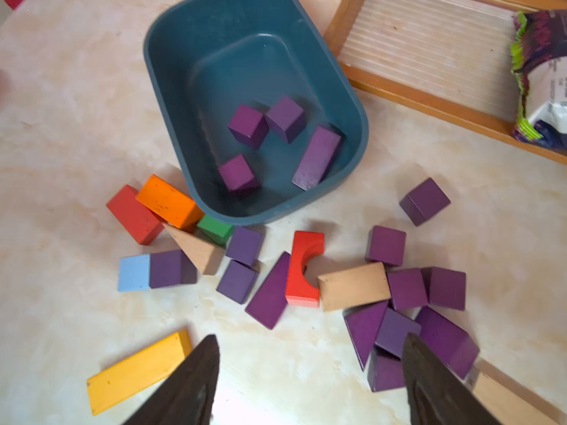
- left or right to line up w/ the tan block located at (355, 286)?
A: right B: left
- A
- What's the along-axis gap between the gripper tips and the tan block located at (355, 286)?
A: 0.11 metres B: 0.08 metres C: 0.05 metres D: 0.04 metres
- A
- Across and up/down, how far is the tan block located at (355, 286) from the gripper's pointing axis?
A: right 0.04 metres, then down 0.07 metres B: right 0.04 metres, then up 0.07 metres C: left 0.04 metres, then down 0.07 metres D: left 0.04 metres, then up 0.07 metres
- A
